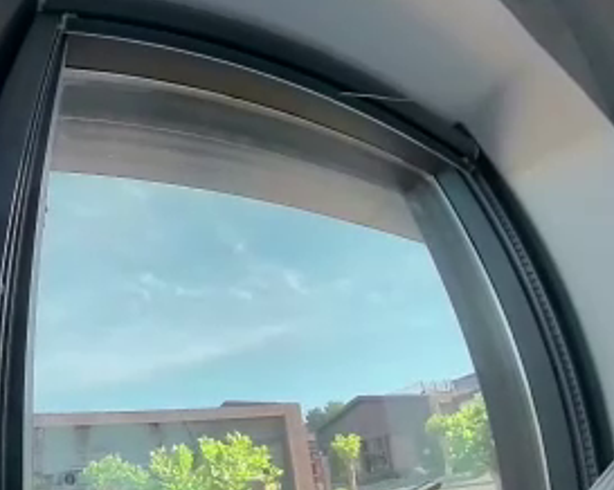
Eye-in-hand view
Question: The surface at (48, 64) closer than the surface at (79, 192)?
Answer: yep

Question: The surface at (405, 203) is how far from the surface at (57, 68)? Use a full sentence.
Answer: Measured in 3D, the distance from the surface at (57, 68) to the surface at (405, 203) is 0.766 m.

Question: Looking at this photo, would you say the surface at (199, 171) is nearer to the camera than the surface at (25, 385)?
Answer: nope

